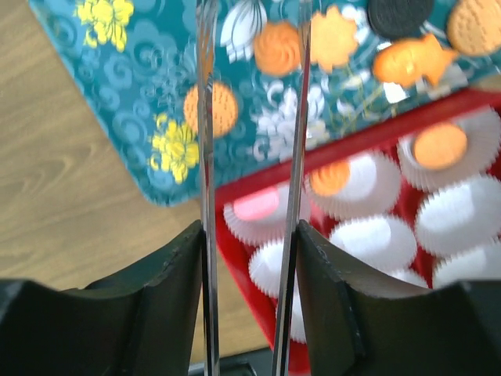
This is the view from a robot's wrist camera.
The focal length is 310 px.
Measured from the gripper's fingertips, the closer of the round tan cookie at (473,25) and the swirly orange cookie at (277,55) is the swirly orange cookie.
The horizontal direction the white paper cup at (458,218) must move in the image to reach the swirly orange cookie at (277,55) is left.
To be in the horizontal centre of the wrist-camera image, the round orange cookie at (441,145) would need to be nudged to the left.
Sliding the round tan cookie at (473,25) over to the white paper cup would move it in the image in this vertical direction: down.
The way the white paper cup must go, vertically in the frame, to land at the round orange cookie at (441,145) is up.
